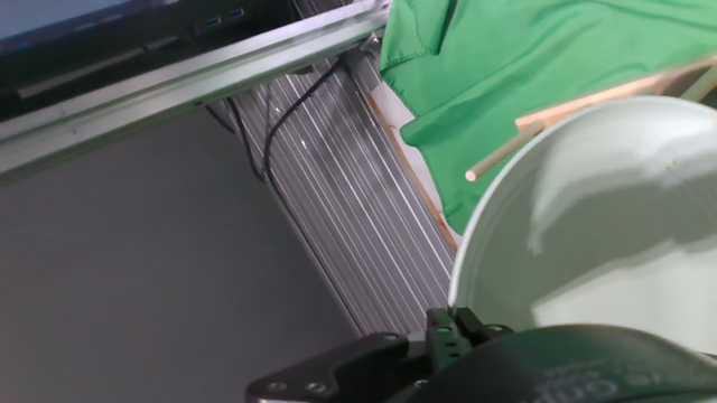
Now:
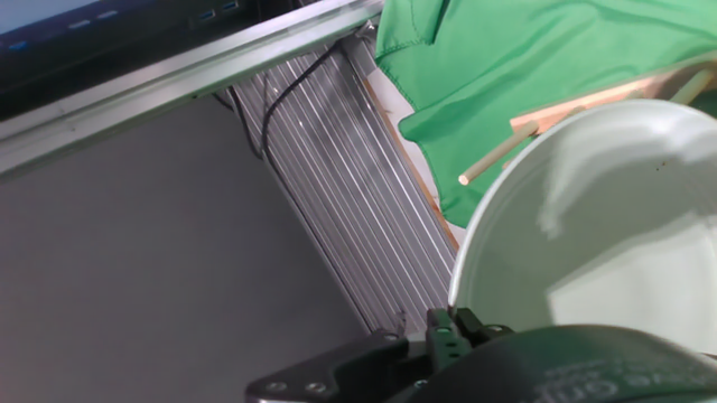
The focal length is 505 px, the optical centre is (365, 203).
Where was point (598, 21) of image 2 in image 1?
[609, 19]
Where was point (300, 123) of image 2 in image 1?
[303, 143]
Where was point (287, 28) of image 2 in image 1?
[292, 38]
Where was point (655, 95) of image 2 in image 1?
[664, 92]
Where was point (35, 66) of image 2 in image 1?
[38, 67]
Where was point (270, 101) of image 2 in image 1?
[273, 122]
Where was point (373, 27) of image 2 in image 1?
[377, 40]
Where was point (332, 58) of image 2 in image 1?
[335, 76]
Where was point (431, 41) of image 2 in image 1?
[436, 52]
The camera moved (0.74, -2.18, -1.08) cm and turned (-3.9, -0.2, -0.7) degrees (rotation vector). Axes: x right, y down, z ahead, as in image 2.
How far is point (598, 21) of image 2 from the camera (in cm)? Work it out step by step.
Match in image 1: (609, 19)
Lens distortion: small
Without the rotation = (609, 19) rotated by (3.9, 0.2, 0.7) degrees = (620, -18)
Disparity in y = -18 - 21 = -39 px
Pixels from centre = -18 - 203 = -221 px
Depth = (focal length · move down - pixels from centre · move ahead) / disparity = (505 · (-2.18) - (-221) · (-1.08)) / (-39) = (-1100.9 - 238.68) / (-39) = -1339.58 / (-39) = 34.3 cm
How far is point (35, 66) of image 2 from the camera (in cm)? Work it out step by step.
Match in image 1: (38, 67)
Lens distortion: small
Without the rotation = (38, 67) rotated by (3.9, 0.2, 0.7) degrees = (35, 26)
Disparity in y = 26 - 66 = -40 px
Pixels from centre = 26 - 203 = -177 px
Depth = (focal length · move down - pixels from centre · move ahead) / disparity = (505 · (-2.18) - (-177) · (-1.08)) / (-40) = (-1100.9 - 191.16) / (-40) = -1292.06 / (-40) = 32.3 cm
